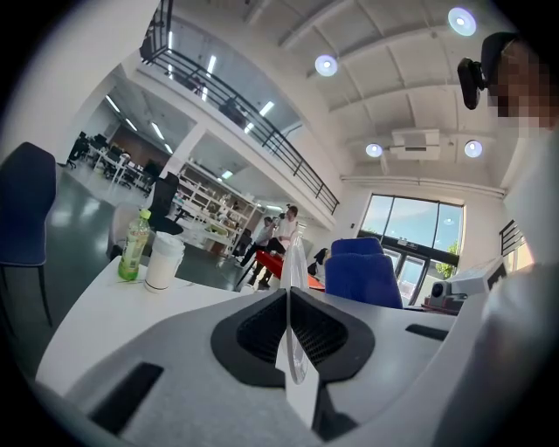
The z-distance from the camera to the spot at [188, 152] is 2.1 metres.
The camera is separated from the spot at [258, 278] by 2.7 metres.
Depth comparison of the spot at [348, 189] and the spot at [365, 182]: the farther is the spot at [348, 189].
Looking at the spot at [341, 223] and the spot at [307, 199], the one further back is the spot at [341, 223].
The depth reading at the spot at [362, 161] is 5.1 metres.
